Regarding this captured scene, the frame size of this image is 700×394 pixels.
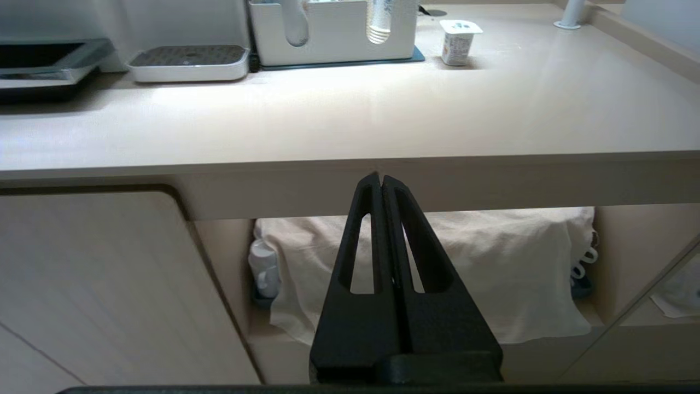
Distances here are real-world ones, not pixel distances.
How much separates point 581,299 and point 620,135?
0.520 metres

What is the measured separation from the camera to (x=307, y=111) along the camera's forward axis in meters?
0.512

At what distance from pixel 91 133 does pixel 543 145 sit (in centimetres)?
59.4

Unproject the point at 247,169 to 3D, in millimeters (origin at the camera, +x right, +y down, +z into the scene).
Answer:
(-125, -39, 433)

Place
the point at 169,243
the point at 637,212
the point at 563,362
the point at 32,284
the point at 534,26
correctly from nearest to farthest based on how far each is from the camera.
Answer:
the point at 169,243 → the point at 32,284 → the point at 637,212 → the point at 534,26 → the point at 563,362

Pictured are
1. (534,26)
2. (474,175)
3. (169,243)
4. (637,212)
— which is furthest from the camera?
(534,26)

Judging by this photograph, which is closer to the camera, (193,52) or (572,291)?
(193,52)

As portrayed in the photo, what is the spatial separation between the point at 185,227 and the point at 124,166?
110 mm

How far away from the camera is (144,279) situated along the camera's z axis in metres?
0.562

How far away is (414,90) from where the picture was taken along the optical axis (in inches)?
22.11

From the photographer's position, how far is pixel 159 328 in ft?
2.208

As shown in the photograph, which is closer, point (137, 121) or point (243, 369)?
point (137, 121)

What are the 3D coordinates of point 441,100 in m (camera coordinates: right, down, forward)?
(0.137, -0.152, 0.537)

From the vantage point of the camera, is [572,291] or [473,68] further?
[572,291]

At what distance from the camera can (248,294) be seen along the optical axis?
2.534ft

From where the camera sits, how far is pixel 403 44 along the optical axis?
2.065 feet

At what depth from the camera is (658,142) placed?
0.458 m

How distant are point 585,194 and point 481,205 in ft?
0.476

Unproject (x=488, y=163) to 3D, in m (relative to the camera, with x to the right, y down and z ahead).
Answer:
(0.173, -0.047, 0.442)

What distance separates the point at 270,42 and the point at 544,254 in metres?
0.679

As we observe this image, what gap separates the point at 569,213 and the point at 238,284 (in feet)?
2.295

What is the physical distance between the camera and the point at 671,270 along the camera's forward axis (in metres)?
0.648

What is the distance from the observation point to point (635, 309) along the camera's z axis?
2.455 feet
